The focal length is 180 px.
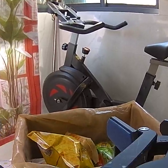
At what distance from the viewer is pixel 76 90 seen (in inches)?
51.49

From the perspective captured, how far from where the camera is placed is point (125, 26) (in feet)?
4.270

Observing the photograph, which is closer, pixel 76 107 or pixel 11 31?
pixel 11 31

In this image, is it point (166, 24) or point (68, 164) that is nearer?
point (68, 164)

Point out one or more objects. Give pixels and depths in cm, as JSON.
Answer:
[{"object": "snack box", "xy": [80, 120], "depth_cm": 45.0}]

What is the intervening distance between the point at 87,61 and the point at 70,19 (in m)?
0.495

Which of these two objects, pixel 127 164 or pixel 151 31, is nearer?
pixel 127 164

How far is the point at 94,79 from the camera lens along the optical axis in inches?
49.71

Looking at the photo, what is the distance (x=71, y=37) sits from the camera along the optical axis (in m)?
1.259

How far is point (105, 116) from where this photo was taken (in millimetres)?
461

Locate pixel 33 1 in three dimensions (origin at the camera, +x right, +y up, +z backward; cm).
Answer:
(-28.4, 48.0, -97.3)

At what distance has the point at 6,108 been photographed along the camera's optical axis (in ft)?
3.261

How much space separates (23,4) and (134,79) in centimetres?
94.8

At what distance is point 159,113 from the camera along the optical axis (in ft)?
4.400

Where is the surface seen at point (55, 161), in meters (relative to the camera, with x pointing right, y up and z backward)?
(-0.046, -0.134, -0.297)

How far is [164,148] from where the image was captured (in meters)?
0.091

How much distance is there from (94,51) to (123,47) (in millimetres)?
267

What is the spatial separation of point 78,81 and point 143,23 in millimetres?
626
